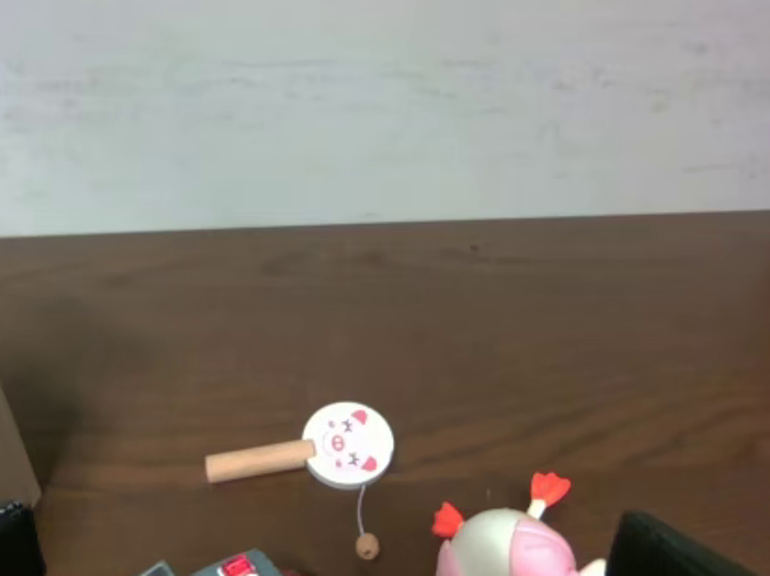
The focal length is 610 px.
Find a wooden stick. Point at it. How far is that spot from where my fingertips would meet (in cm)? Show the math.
Where the fingertips would meet: at (314, 555), depth ≈ 9.5 cm
Wooden stick: at (276, 457), depth ≈ 32.5 cm
Forward = object depth - fingertip depth = 32.5 - 9.5 = 23.0 cm
Right of the fingertips ≈ -2.0 cm
Down from the fingertips ≈ 3.2 cm
Distance = √(forward² + right² + down²) = √(23.0² + (-2.0)² + 3.2²) = 23.3 cm
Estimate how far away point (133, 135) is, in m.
0.557
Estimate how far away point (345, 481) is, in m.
0.317
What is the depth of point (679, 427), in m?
0.357
